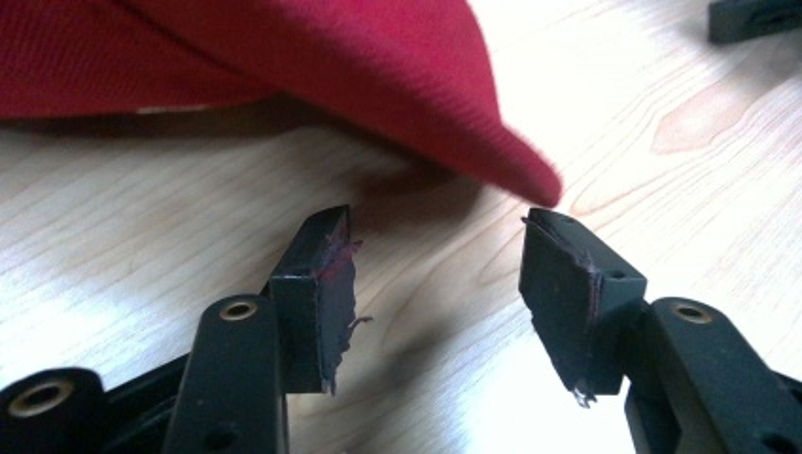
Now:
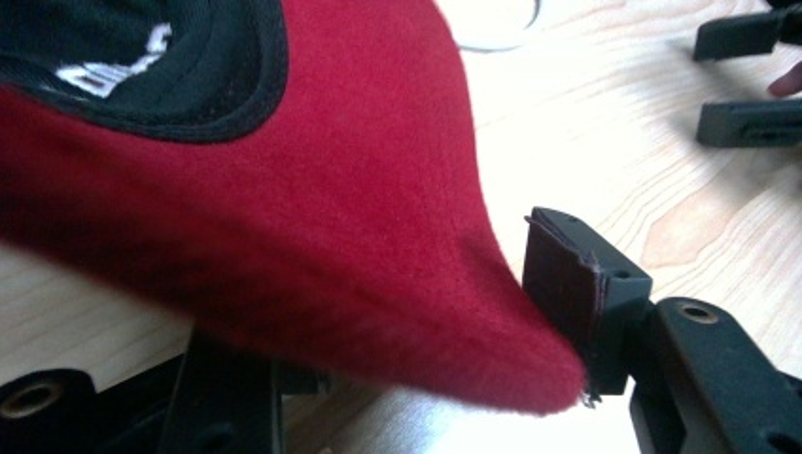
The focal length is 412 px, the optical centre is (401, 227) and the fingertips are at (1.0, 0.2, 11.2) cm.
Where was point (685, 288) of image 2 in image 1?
[698, 169]
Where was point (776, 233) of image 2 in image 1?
[800, 116]
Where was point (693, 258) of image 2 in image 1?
[707, 143]
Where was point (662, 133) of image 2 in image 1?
[671, 39]
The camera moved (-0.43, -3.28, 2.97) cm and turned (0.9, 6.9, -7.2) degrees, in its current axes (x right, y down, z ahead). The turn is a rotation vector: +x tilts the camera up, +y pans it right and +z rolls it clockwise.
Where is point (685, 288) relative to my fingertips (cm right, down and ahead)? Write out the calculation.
Match in image 1: (698, 169)
Lens distortion: small
Corrected for the turn = (698, 169) rotated by (-0.9, -6.9, 7.2) degrees = (632, 211)
Disparity in y = 211 - 288 = -77 px
Pixels from centre = 211 - 227 = -16 px
Depth = (focal length * move down - pixels from centre * move ahead) / disparity = (412 * (-3.28) - (-16) * 2.97) / (-77) = (-1351.36 - (-47.52)) / (-77) = -1303.84 / (-77) = 16.9 cm
Right of the camera ~ 11.8 cm
Down from the camera ~ 2.5 cm
From the fingertips = (right, down, depth) - fingertips = (11.8, 2.5, 16.9) - (1.0, 0.2, 11.2) = (10.8, 2.3, 5.7) cm
Would closing now pinch that exact spot? no
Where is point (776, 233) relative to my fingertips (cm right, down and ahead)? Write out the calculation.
Match in image 1: (800, 116)
Lens distortion: small
Corrected for the turn = (800, 116) rotated by (-0.9, -6.9, 7.2) degrees = (721, 176)
Disparity in y = 176 - 233 = -57 px
Pixels from centre = 176 - 227 = -51 px
Depth = (focal length * move down - pixels from centre * move ahead) / disparity = (412 * (-3.28) - (-51) * 2.97) / (-57) = (-1351.36 - (-151.47)) / (-57) = -1199.89 / (-57) = 21.1 cm
Right of the camera ~ 19.4 cm
Down from the camera ~ 0.3 cm
From the fingertips = (right, down, depth) - fingertips = (19.4, 0.3, 21.1) - (1.0, 0.2, 11.2) = (18.4, 0.1, 9.9) cm
Would closing now pinch that exact spot? no
